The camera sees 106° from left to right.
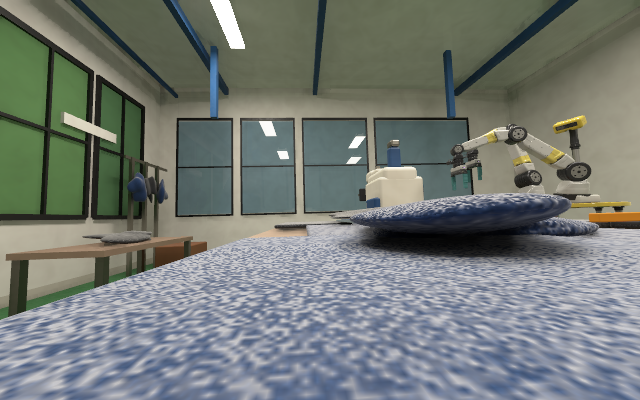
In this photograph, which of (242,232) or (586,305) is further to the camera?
(242,232)

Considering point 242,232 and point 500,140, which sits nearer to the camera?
point 500,140

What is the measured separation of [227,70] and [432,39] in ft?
12.862

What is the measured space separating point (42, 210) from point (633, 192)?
827.4 cm

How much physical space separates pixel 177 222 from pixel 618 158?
8.166 metres

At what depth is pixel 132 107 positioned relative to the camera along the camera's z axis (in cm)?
460.7

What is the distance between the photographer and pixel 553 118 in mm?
4974

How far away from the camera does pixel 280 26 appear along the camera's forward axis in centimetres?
388.0

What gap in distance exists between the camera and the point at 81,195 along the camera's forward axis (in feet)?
11.509

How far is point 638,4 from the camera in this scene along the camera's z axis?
365.4 cm

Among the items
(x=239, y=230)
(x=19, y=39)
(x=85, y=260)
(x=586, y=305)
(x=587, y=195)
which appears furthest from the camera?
(x=239, y=230)

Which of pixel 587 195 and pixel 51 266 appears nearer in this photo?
pixel 587 195

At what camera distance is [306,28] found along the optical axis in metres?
3.936

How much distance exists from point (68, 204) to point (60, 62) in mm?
1891

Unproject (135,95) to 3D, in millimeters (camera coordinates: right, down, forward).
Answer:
(-3555, -2014, 4706)

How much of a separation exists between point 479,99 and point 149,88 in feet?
24.836

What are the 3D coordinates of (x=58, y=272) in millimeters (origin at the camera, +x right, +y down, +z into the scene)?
(-3384, 938, 3161)

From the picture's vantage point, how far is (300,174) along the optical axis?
18.356 feet

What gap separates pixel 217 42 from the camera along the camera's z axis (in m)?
4.190

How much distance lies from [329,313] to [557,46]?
22.613ft

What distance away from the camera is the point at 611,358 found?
0.065m

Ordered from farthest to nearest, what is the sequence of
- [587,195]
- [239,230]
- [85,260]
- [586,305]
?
[239,230]
[85,260]
[587,195]
[586,305]

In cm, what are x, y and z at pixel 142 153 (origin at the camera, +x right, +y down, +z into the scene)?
(-349.0, -91.4, 480.3)
